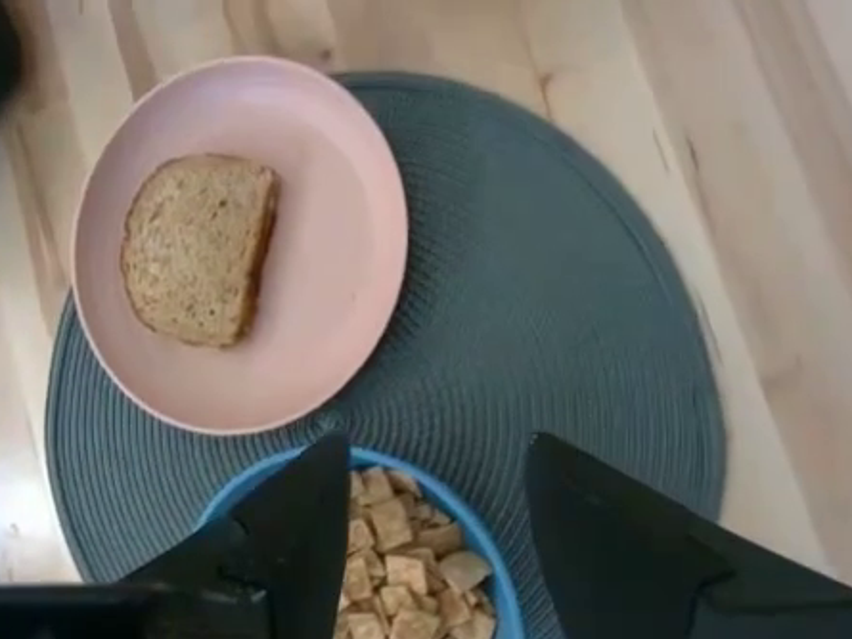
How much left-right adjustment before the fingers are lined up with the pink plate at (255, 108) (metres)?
0.079 to the left
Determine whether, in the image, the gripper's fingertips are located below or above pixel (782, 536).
above
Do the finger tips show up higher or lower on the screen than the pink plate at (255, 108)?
lower
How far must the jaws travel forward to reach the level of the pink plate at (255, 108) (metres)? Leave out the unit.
0.260
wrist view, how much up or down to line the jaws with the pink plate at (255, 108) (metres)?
0.065 up
